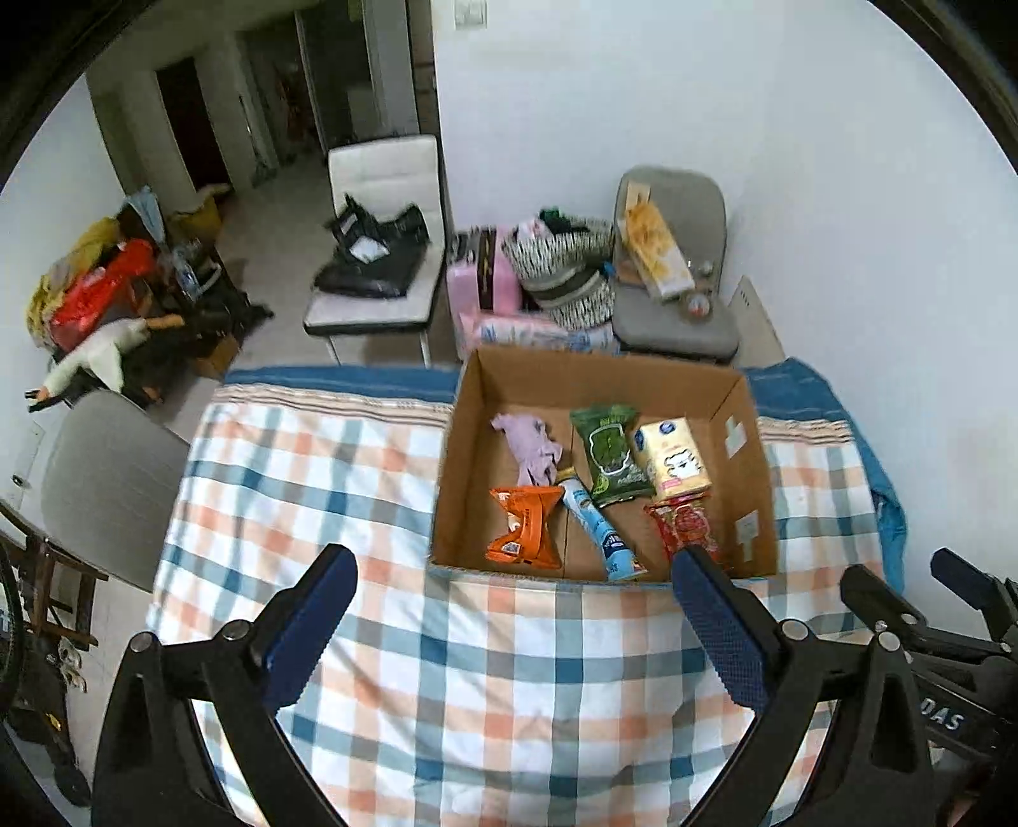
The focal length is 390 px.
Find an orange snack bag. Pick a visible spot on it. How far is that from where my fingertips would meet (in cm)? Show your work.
Where the fingertips would meet: pixel (511, 534), depth ≈ 13.1 cm
Orange snack bag: pixel (528, 544), depth ≈ 37.8 cm
Ahead = object depth - fingertip depth = 37.8 - 13.1 = 24.7 cm
Right of the fingertips ≈ 1.7 cm
Down from the fingertips ≈ 7.6 cm
Distance = √(ahead² + right² + down²) = √(24.7² + 1.7² + 7.6²) = 25.9 cm
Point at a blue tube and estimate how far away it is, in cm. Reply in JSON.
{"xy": [620, 561], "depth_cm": 34.6}
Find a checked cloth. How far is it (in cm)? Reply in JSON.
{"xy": [457, 699], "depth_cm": 33.3}
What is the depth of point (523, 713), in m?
0.327
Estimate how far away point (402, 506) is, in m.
0.444
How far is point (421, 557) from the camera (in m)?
0.410
